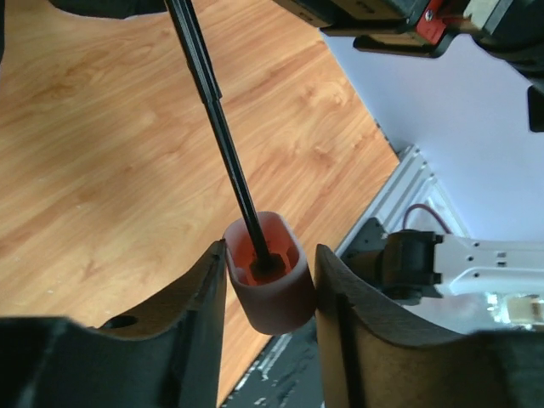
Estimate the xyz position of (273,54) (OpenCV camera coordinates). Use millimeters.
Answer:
(2, -223, 550)

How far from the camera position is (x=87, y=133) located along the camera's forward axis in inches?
14.91

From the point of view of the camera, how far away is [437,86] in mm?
618

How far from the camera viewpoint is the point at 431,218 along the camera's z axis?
2.296 ft

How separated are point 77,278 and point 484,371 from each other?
37.9 cm

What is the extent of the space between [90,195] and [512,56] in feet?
1.190

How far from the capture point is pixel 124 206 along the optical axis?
386 mm

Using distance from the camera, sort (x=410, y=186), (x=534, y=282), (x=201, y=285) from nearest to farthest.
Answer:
(x=201, y=285)
(x=534, y=282)
(x=410, y=186)

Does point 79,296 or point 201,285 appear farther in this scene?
point 79,296

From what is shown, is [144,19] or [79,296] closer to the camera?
[79,296]

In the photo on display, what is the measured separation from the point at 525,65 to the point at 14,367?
0.161m

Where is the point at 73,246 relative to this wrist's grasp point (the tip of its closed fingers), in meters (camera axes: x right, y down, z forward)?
(-0.190, 0.022, 0.202)

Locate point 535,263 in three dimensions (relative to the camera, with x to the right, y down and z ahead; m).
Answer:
(0.271, 0.061, 0.370)

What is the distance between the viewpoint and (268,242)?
0.130m

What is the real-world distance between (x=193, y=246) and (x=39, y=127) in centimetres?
19.4

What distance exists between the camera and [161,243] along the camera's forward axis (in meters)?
0.400

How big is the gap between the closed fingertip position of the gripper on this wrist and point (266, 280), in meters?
0.026

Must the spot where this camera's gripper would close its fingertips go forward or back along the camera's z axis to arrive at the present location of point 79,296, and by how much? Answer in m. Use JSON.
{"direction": "forward", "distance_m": 0.197}

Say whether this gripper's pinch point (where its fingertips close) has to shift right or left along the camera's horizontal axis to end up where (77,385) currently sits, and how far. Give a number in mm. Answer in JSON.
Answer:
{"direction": "left", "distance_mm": 21}

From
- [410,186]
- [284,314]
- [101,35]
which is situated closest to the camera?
[284,314]

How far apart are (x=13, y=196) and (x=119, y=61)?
18.4 centimetres

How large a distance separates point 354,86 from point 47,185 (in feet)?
1.783

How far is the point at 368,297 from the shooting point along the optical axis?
0.302 ft

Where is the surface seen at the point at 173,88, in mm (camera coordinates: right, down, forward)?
(-118, -139, 445)

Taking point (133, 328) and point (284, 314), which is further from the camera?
point (284, 314)

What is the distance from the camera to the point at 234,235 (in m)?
0.136

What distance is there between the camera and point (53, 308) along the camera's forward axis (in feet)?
1.089
